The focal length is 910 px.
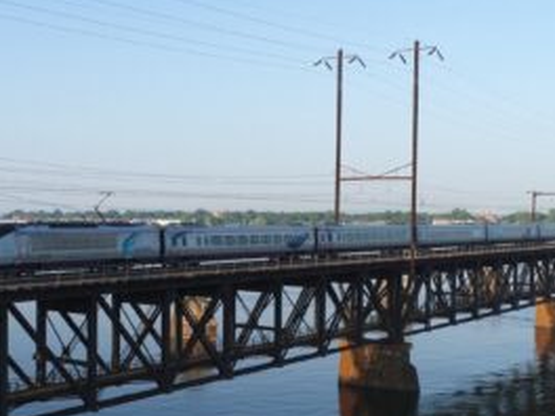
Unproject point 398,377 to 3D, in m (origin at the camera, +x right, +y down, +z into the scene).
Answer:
(9.14, 12.81, 68.69)

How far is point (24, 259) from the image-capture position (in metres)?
47.0

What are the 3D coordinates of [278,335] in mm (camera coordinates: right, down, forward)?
(61, 7265, 51766)

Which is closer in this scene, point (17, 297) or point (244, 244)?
point (17, 297)

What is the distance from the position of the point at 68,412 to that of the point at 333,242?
125 ft

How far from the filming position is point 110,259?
2079 inches

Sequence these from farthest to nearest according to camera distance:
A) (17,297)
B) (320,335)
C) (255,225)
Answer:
1. (255,225)
2. (320,335)
3. (17,297)

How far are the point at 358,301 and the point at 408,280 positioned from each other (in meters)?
7.15

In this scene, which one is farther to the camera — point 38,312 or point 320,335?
point 320,335

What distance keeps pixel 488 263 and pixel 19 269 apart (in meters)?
44.8

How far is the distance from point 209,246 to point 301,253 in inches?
385

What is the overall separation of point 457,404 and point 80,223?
33.5m

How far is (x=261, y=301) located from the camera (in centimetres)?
5405

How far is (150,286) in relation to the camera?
143 feet

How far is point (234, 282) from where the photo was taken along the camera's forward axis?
49.1m

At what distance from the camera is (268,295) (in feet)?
180

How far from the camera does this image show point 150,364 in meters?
42.6

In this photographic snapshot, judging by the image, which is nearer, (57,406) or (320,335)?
(320,335)

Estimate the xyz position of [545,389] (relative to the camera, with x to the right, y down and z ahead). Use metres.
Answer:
(22.37, 15.20, 76.07)

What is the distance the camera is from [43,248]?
48174mm

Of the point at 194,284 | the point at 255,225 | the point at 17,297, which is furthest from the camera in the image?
the point at 255,225

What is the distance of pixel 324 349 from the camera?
5565 centimetres

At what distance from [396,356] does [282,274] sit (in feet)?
62.7
